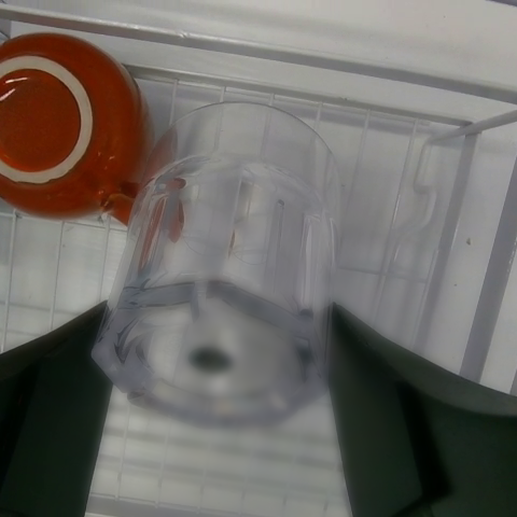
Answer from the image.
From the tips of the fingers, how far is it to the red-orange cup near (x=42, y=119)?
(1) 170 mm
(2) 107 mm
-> (2) 107 mm
